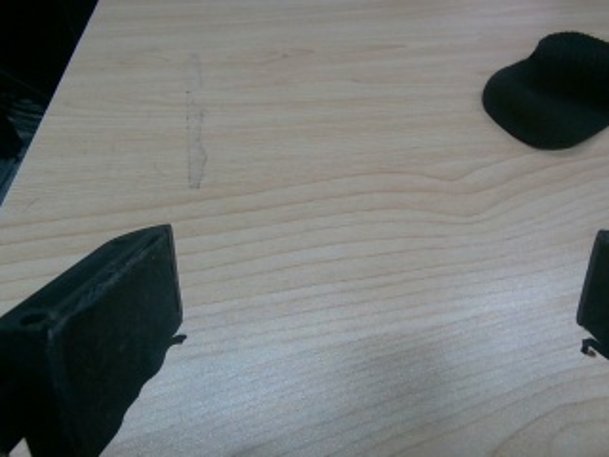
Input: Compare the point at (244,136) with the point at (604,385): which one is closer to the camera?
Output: The point at (604,385).
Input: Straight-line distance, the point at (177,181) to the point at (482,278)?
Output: 5.5 inches.
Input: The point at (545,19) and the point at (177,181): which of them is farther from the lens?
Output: The point at (545,19).
